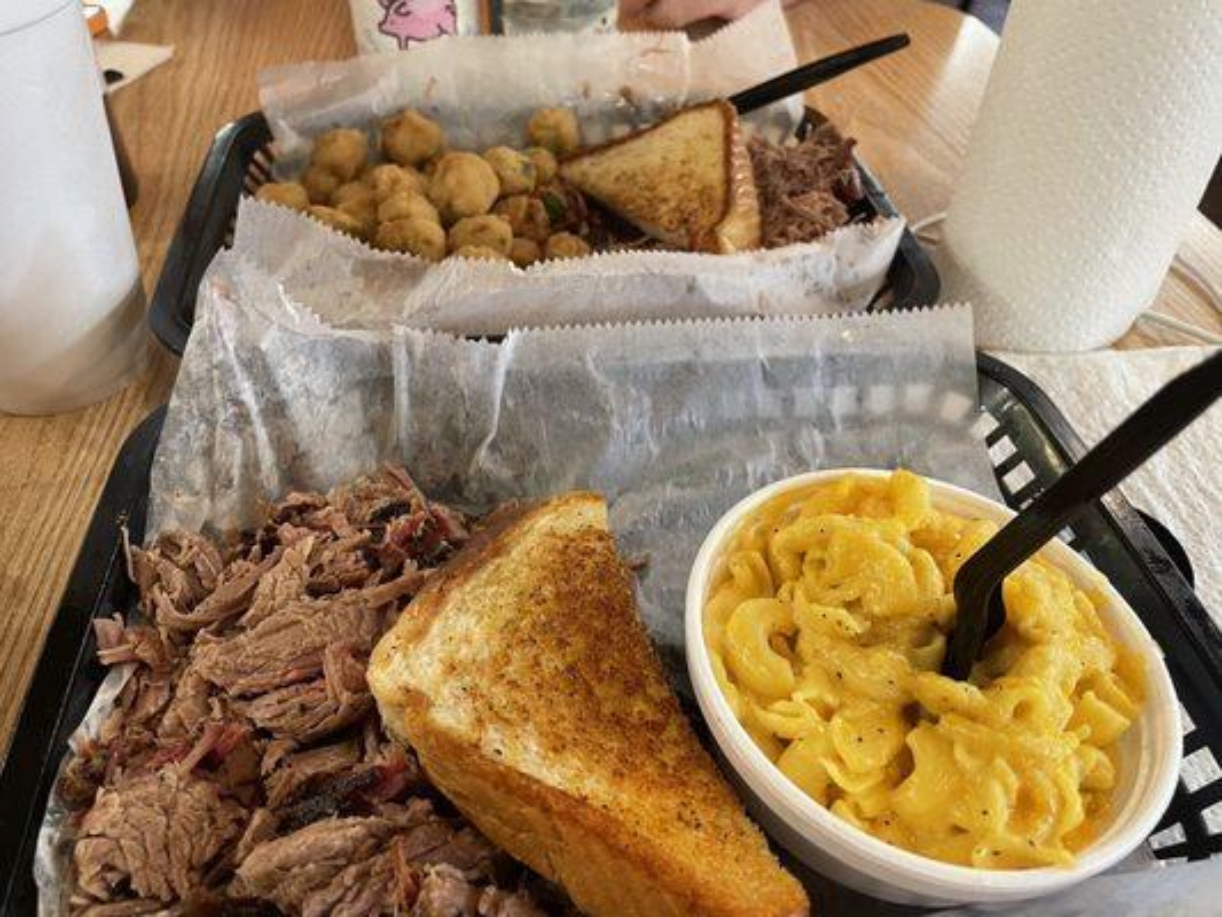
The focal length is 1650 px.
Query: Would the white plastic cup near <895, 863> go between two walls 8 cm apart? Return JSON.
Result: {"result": false}
